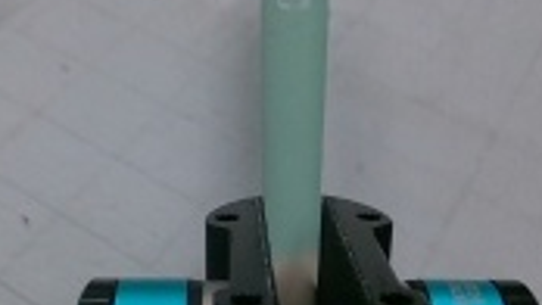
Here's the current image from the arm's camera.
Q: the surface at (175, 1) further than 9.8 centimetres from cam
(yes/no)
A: yes
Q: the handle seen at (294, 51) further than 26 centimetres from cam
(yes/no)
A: no
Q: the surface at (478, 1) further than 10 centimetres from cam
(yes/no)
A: yes
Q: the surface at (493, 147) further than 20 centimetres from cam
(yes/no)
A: no
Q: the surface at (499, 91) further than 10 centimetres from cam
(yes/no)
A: yes
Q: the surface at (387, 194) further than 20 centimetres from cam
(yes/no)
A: no
